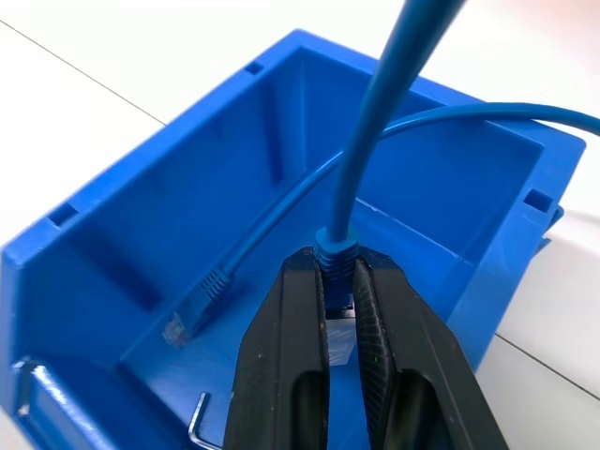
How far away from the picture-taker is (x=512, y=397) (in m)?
0.16

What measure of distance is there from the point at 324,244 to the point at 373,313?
0.072 ft

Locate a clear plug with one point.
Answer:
(176,330)

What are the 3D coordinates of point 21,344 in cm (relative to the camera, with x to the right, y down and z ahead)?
(-8.6, 3.8, 11.6)

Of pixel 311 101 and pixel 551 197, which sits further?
pixel 311 101

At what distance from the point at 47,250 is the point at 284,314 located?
0.08 metres

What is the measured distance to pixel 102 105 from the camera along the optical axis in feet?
0.91

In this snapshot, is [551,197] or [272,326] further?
[551,197]

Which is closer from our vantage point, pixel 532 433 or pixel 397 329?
pixel 397 329

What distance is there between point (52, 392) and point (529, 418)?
17.8 centimetres

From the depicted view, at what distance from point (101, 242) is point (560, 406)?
7.60 inches

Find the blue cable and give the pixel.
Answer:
(375, 123)

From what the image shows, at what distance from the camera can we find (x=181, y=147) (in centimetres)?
13.2

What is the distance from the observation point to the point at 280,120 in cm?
17.2

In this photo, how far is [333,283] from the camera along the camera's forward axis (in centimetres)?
9.3

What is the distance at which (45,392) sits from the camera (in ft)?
0.36

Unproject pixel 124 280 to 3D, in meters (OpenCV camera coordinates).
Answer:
(-0.065, 0.022, 0.143)

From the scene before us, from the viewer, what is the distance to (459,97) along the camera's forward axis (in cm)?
14.0

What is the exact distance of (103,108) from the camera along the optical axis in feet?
0.91
